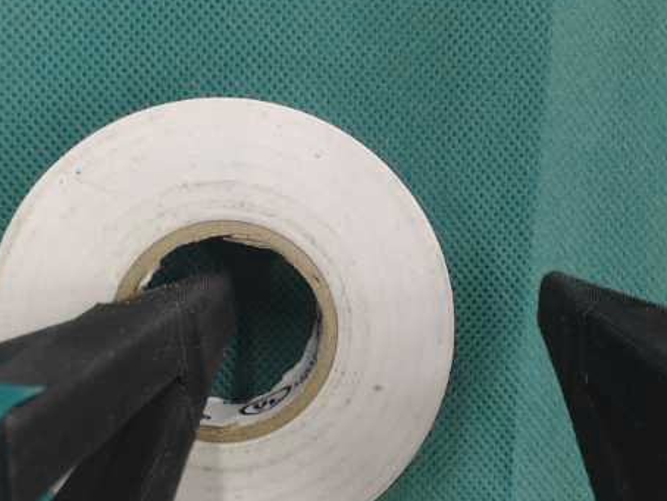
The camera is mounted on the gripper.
depth from camera for the point at (100, 478)
=> 13.4 centimeters
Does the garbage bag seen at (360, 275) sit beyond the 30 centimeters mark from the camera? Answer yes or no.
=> I don't see any garbage bag in this image.
Roughly how far is the white roll seen at (379, 398) from the point at (626, 226) in the actual scene?
=> 6.0 centimeters
